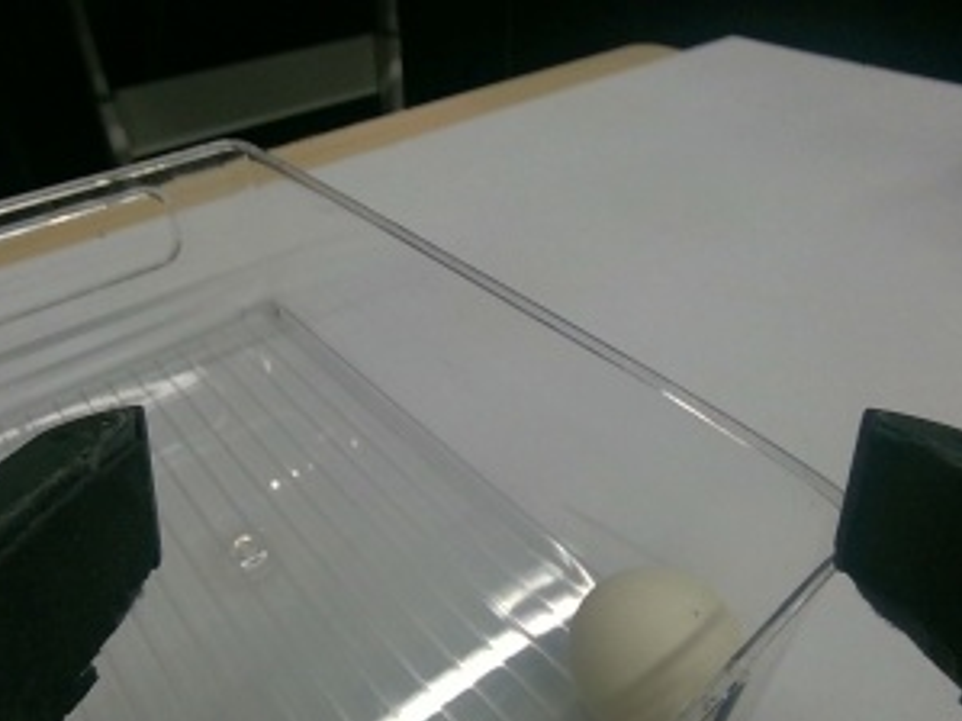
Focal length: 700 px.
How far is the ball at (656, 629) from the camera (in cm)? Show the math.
Actual span ≈ 3.8 cm
Edge pixels: (585, 707), (699, 584)
Apparent span = √((699 - 585)² + (707 - 584)²) = 168 px
Distance = focal length × actual span / apparent span = 700 × 3.8 / 168 = 15.8 cm
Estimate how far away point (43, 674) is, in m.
0.064
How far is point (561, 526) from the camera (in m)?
0.223
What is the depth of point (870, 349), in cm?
29.0
